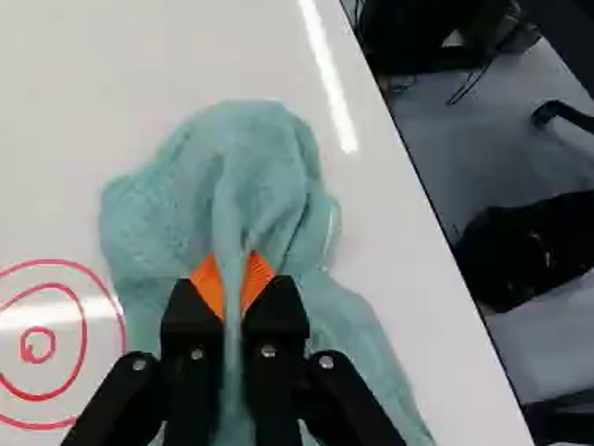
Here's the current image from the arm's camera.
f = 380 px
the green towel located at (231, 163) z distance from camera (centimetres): 19
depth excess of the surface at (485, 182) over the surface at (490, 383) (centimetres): 106
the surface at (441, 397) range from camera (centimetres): 23
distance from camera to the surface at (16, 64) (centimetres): 25
